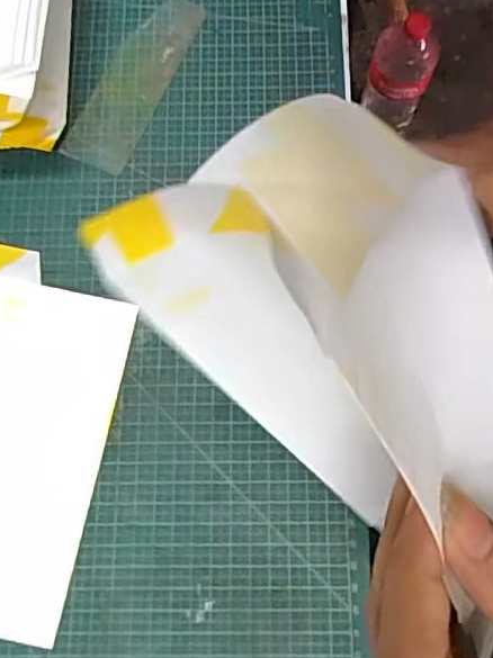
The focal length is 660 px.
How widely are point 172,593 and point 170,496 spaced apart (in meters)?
0.045

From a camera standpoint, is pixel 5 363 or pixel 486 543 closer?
pixel 486 543

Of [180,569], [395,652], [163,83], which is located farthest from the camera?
[163,83]

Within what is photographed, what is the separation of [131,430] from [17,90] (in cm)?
18.7

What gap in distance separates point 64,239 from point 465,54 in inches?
35.80

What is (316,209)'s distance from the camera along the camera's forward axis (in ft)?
0.777

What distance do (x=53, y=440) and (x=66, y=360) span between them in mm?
43

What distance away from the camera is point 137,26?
1.312ft

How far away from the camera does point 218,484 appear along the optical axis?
1.188ft

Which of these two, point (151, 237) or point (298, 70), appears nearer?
point (151, 237)

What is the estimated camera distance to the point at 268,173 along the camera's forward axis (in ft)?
0.736

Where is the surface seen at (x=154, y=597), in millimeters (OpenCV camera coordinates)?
(-46, 132, 357)

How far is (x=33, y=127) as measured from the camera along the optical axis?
0.371 metres

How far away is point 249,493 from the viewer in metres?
0.360

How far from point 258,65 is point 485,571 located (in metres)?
0.314

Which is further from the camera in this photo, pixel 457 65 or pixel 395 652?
pixel 457 65

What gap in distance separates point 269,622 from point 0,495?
0.509ft

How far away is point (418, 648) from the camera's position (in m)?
0.168

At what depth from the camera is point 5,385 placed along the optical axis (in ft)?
1.240

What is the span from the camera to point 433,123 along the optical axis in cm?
104.3

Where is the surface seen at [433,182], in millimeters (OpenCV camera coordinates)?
(42, -33, 141)

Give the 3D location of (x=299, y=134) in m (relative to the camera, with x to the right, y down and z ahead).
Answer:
(0.018, -0.066, 0.212)

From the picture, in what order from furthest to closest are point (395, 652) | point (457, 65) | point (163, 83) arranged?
point (457, 65), point (163, 83), point (395, 652)
